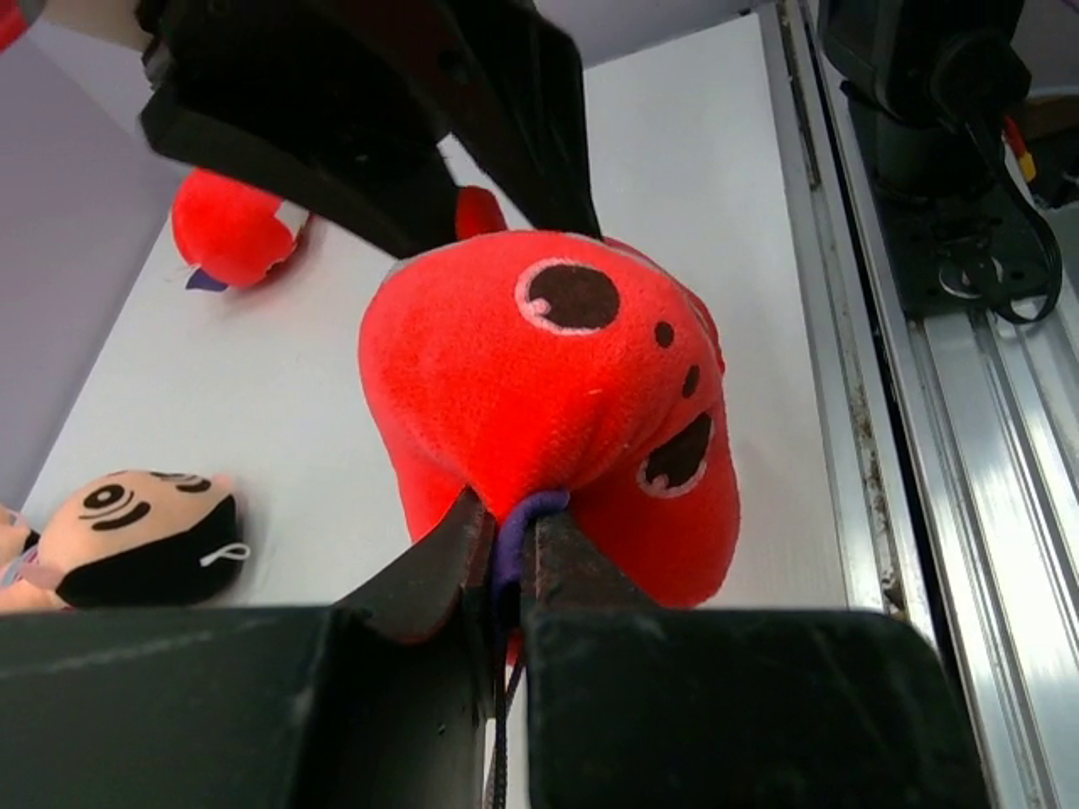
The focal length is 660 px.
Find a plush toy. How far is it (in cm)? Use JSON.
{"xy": [533, 361], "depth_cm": 12.3}
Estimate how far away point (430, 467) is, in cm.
13.1
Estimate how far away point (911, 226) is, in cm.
38.5
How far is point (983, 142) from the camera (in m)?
0.326
